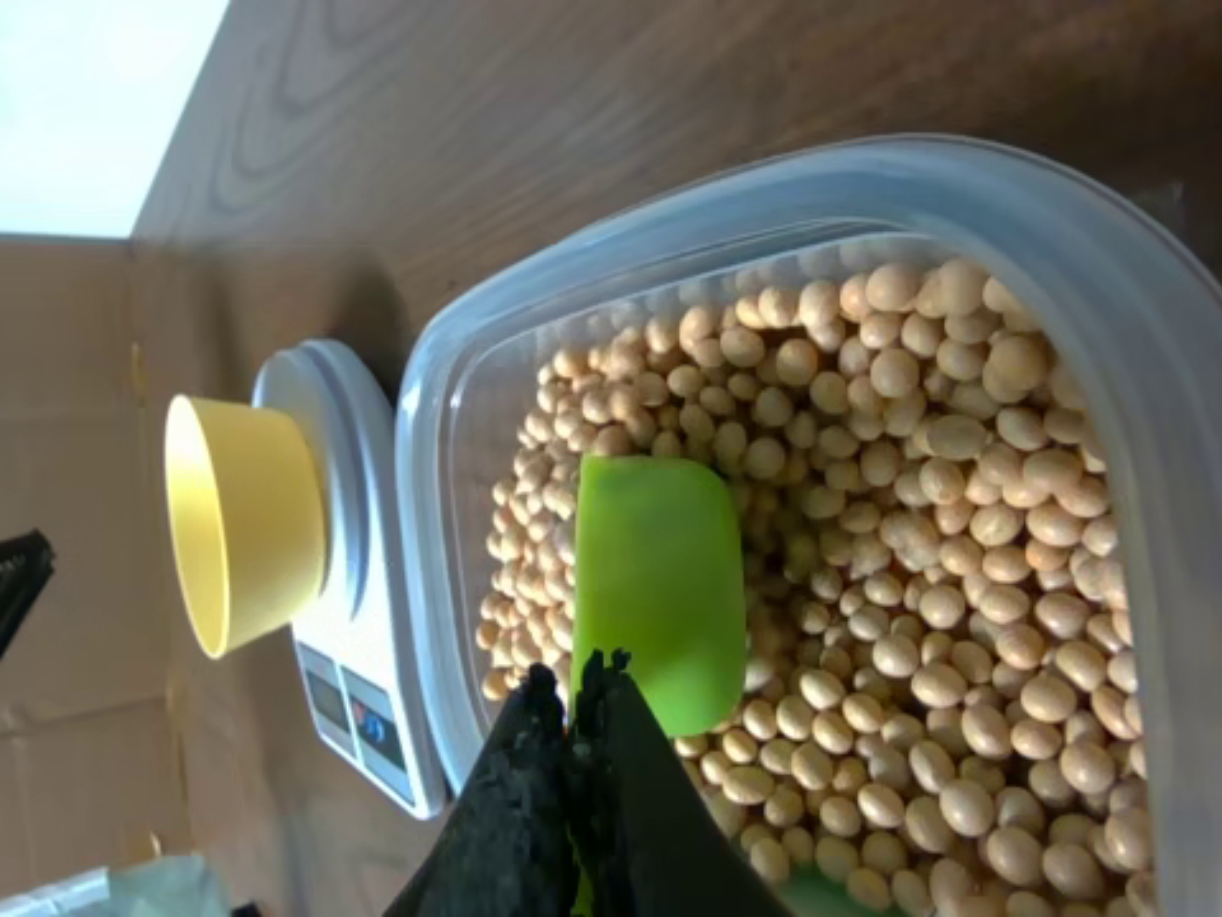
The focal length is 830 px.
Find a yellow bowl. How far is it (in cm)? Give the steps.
Position in the image: (243, 482)
Opposite edges: (233, 407), (262, 634)
Apparent size = sqrt((262 - 233)^2 + (634 - 407)^2) = 229 px
Real size ≈ 9.9 cm
Depth = focal length * real size / apparent size = 830 * 9.9 / 229 = 35.9 cm
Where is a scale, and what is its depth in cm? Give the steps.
Position in the image: (316, 385)
Opposite edges: (311, 341), (388, 796)
Apparent size = sqrt((388 - 311)^2 + (796 - 341)^2) = 461 px
Real size ≈ 21.9 cm
Depth = focal length * real size / apparent size = 830 * 21.9 / 461 = 39.4 cm
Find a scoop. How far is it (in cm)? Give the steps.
Position in the image: (655, 520)
Opposite edges: (576, 593), (742, 598)
Apparent size = sqrt((742 - 576)^2 + (598 - 593)^2) = 166 px
Real size ≈ 2.4 cm
Depth = focal length * real size / apparent size = 830 * 2.4 / 166 = 12.0 cm
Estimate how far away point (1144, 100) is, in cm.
12.5
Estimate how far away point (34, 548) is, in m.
0.550
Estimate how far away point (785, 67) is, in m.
0.181
